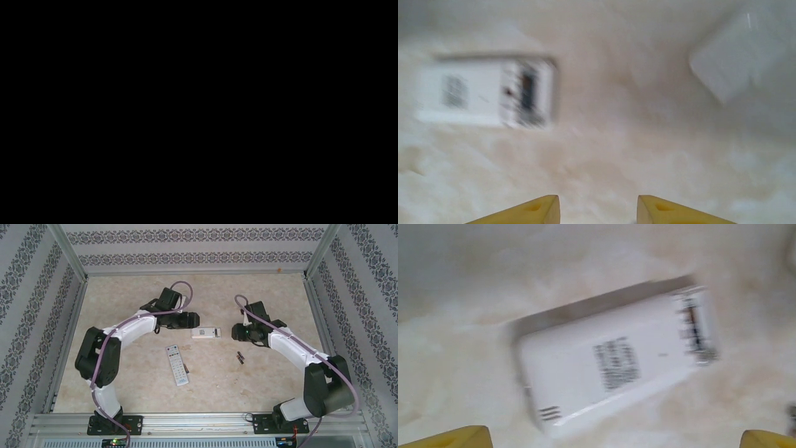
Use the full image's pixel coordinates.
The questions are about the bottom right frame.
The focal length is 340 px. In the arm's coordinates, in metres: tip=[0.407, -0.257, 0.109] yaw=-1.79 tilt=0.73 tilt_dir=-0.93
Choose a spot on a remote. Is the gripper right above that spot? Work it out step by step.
Remote: pixel (614, 356)
Spot straight below the gripper: (529, 401)
Gap right in the picture ≈ 0.042 m
Gap up in the picture ≈ 0.022 m
Picture right, in the arm's axes = (cos(yaw), sin(yaw)) = (cos(-1.79), sin(-1.79)) = (-0.217, -0.976)
Picture up, in the arm's axes = (-sin(yaw), cos(yaw)) = (0.976, -0.217)
Move = gap right × picture right + gap up × picture up = 0.042 × (-0.217, -0.976) + 0.022 × (0.976, -0.217) = (0.012, -0.046) m
New position = tip + move = (0.407, -0.257) + (0.012, -0.046) = (0.419, -0.303) m
Length of the move = √(0.012² + (-0.046)²) = 0.048 m
Lined up (within 0.02 m)? 0.048 ≥ 0.02, so no
